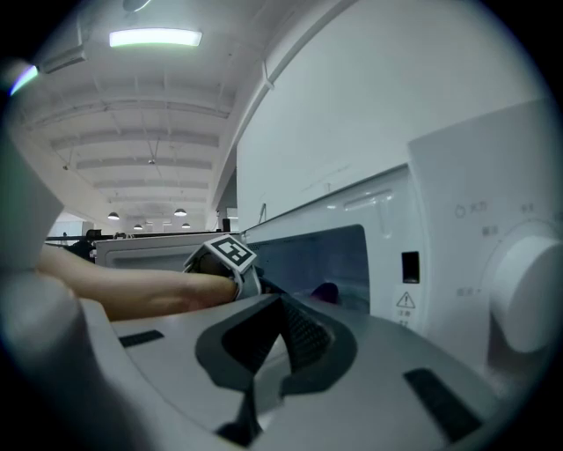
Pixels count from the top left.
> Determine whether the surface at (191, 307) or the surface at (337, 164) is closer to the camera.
surface at (191, 307)
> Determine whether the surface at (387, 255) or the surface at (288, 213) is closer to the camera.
surface at (387, 255)
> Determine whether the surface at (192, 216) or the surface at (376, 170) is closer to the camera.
surface at (376, 170)
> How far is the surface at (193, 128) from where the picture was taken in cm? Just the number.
242.0
